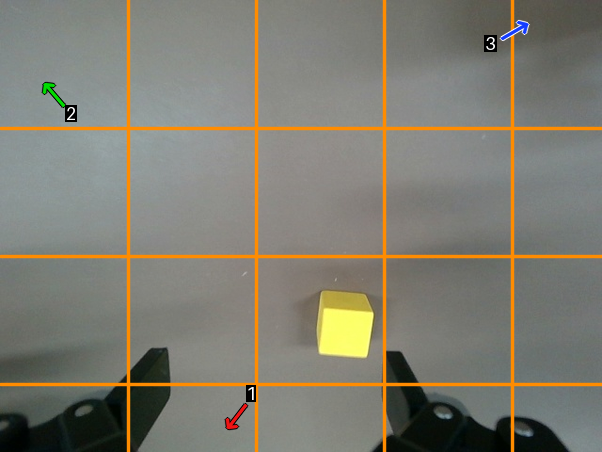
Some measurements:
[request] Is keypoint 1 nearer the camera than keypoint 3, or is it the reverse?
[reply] Keypoint 3
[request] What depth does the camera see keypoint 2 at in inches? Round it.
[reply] 14 inches
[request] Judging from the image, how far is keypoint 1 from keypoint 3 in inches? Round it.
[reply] 21 inches
